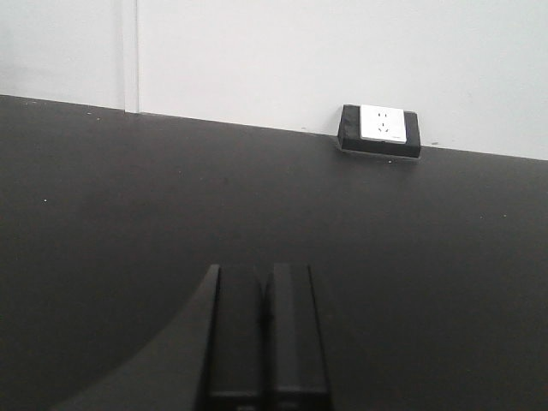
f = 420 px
Give the depth of pixel (503, 337) relative to the camera. In cm, please.
about 36.7 cm
Tell me the distance from the viewpoint to pixel (246, 83). In cm, please.
about 84.1 cm
Let me know the depth of pixel (533, 26). In cm, please.
about 76.2 cm
